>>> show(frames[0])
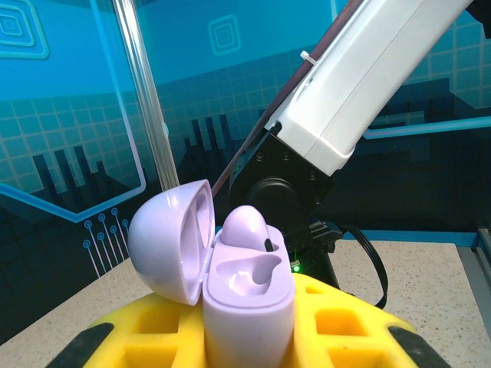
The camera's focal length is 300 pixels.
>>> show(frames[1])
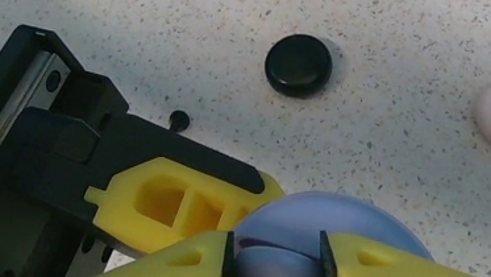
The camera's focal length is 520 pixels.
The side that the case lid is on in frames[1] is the right.
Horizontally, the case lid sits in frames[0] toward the left.
